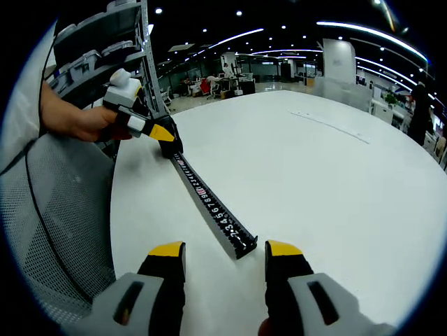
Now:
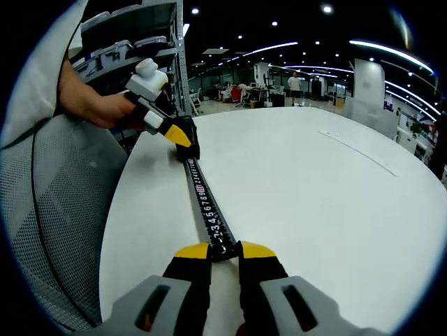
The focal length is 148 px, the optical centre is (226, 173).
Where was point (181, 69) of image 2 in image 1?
[150, 71]
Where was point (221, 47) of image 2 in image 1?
[187, 43]
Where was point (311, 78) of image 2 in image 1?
[279, 62]
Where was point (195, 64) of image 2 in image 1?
[161, 63]
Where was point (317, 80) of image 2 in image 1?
[286, 62]
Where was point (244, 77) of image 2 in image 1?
[212, 69]
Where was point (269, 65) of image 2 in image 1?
[236, 54]
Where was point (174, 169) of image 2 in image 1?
[163, 165]
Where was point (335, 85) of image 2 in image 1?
[304, 65]
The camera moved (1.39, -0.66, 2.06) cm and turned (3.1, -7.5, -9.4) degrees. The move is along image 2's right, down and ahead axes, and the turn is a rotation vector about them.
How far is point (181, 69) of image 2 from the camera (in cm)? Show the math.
Same point in image 1: (150, 71)
Lens distortion: too large to triangulate
Depth by eye ~ 84.9 cm
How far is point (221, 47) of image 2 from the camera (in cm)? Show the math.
Same point in image 1: (187, 43)
Lens distortion: too large to triangulate
Depth by eye ~ 402.2 cm
